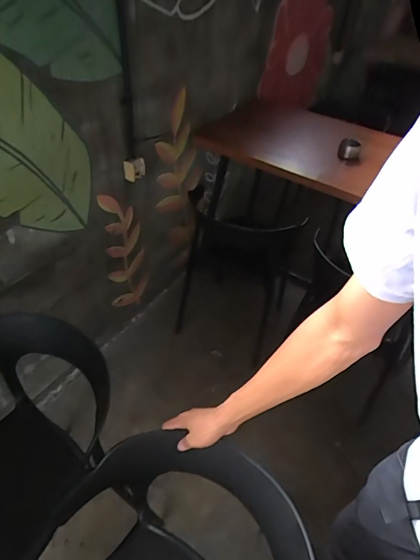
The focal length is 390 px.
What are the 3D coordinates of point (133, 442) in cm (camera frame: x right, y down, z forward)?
(-13.9, 29.7, 70.3)

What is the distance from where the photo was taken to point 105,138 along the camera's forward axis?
3.909 ft

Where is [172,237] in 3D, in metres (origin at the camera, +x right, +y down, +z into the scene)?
(-0.185, -0.210, 1.900)

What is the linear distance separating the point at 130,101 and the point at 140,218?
444 millimetres

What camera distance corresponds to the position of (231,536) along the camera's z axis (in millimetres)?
1208

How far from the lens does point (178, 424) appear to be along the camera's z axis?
69.1 cm

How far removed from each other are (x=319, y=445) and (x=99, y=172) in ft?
3.92

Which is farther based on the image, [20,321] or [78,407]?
[78,407]

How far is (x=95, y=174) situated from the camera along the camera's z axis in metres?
1.23

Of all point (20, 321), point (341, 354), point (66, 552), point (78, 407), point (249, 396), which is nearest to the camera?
point (341, 354)

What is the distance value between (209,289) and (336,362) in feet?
3.95

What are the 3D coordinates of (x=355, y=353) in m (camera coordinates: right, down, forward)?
(0.189, 0.095, 0.500)

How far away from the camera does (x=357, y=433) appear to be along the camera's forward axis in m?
1.38

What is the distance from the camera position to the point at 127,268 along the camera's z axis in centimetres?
165.1

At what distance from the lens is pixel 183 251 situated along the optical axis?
2022 millimetres

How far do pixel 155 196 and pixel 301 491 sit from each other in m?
1.24

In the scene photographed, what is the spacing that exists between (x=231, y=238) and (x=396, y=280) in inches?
50.18

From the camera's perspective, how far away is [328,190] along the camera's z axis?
150.9 cm

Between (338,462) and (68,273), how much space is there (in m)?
1.15

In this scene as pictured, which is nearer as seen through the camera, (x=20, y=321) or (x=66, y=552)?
(x=20, y=321)

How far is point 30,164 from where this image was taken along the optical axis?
1.04 metres

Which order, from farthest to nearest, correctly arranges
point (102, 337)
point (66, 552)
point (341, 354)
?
1. point (102, 337)
2. point (66, 552)
3. point (341, 354)
